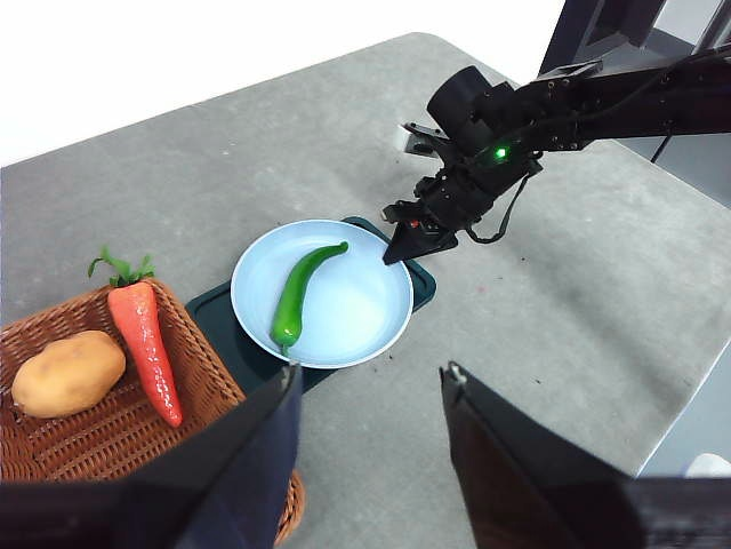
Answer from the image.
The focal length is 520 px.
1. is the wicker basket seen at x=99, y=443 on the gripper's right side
No.
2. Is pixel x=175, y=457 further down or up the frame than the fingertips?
Down.
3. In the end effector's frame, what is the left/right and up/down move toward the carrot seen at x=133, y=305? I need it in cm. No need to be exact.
22 to the left and 12 down
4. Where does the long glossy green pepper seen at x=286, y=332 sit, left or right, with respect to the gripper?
left
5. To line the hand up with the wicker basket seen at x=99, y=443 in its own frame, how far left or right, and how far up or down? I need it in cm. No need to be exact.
24 to the left and 23 down
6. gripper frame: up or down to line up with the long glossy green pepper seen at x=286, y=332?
down
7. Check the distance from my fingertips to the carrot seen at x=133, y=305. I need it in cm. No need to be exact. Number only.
41
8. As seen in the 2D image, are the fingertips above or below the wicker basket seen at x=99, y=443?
Above.
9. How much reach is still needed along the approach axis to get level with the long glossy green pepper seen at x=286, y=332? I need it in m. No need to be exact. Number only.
0.37
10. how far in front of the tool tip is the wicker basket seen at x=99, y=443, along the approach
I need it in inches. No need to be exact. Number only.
10
